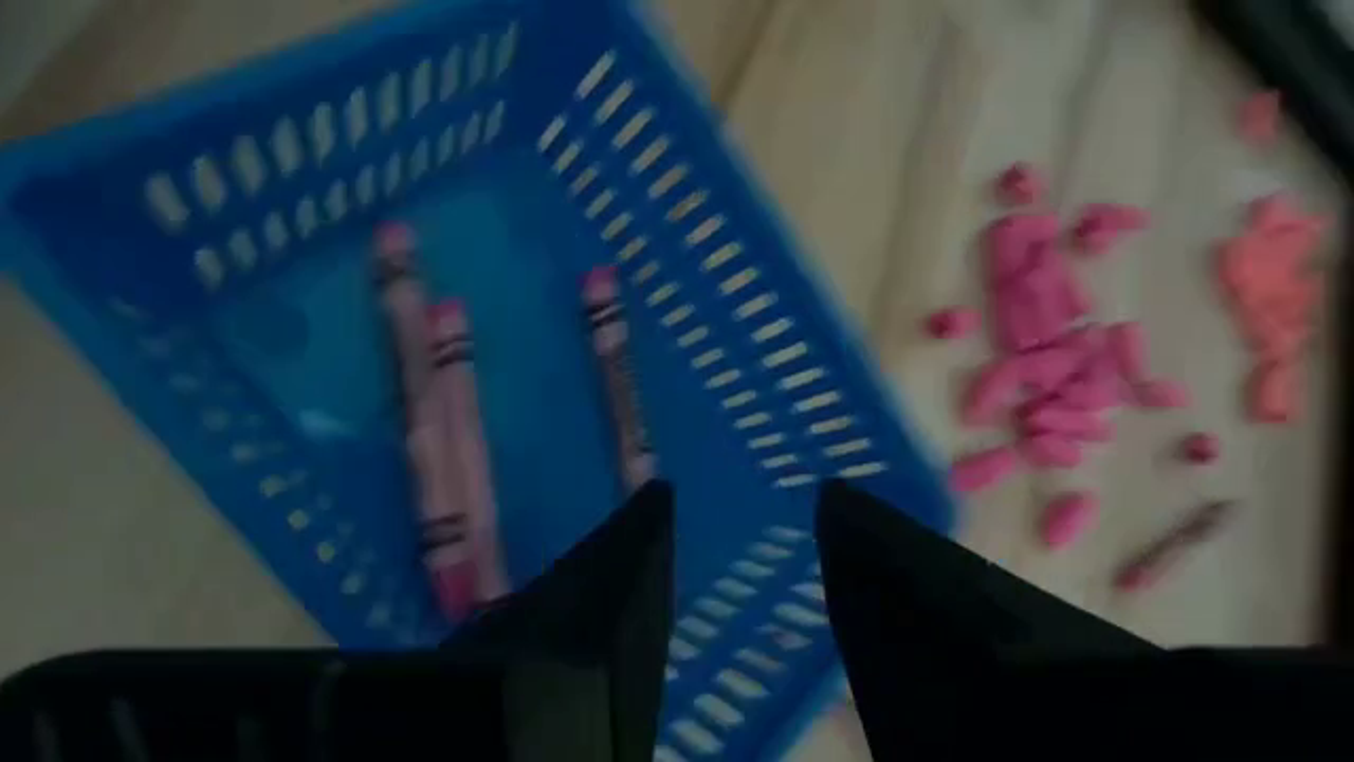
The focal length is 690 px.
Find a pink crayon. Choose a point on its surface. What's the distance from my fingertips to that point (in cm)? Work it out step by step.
Where the fingertips would meet: at (752, 502), depth ≈ 10.9 cm
Pink crayon: at (445, 528), depth ≈ 15.4 cm
Ahead = object depth - fingertip depth = 15.4 - 10.9 = 4.5 cm
Right of the fingertips ≈ -6.4 cm
Down from the fingertips ≈ 1.3 cm
Straight-line distance = √(ahead² + right² + down²) = √(4.5² + (-6.4)² + 1.3²) = 7.9 cm
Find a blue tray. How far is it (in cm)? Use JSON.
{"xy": [500, 123], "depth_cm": 16.8}
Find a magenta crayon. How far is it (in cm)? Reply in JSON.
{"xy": [608, 327], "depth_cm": 17.9}
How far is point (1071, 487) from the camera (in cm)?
26.8
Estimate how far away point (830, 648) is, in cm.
14.4
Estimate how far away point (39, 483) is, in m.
0.13
